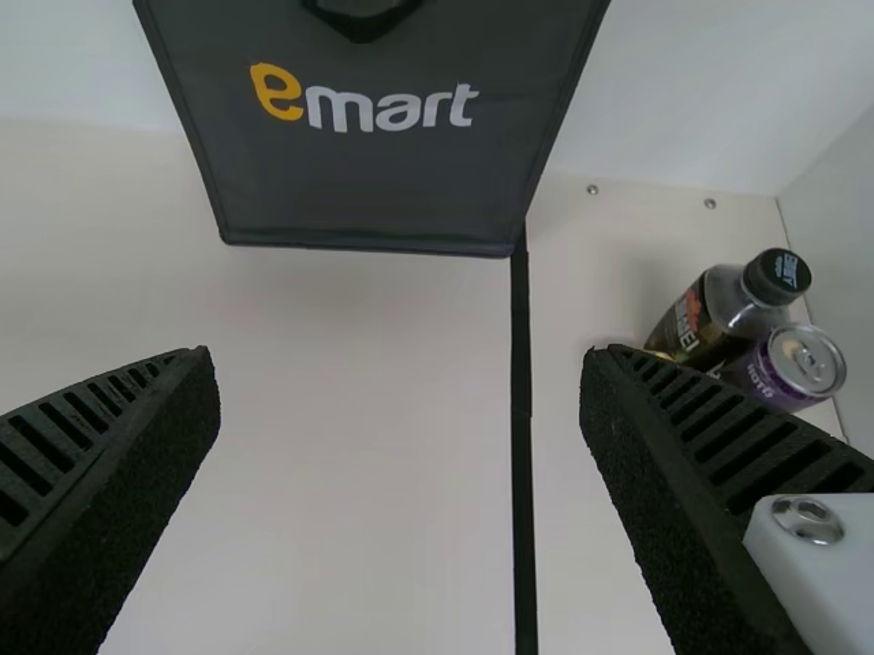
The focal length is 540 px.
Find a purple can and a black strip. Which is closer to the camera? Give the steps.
Purple can: pixel (794, 369), depth ≈ 35.5 cm
Black strip: pixel (520, 310), depth ≈ 52.7 cm
Depths: 35.5 < 52.7
Closer: purple can
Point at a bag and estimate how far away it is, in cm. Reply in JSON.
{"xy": [350, 123], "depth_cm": 37.6}
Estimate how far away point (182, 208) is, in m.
0.544
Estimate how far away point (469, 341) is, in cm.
50.6
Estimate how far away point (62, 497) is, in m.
0.070
